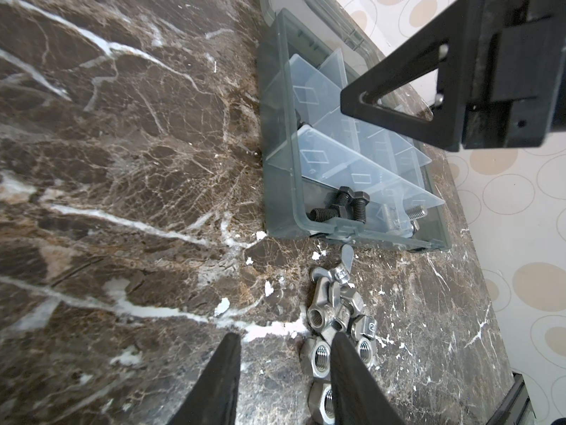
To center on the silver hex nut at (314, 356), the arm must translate right.
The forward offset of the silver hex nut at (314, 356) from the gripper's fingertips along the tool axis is 5 cm.
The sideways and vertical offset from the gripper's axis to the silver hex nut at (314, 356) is 2 cm right and 8 cm down.
